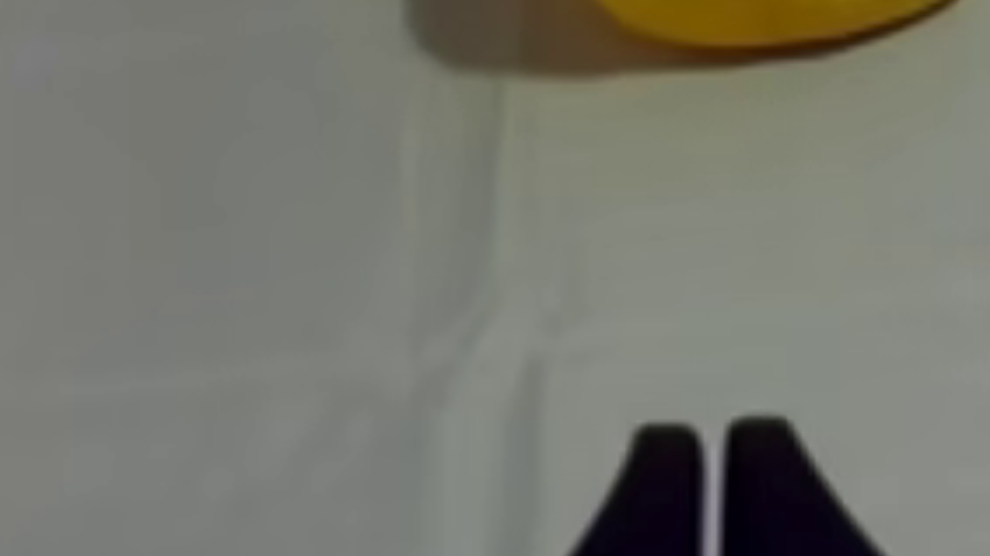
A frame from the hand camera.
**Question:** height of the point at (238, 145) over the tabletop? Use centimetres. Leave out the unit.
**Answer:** 0.0

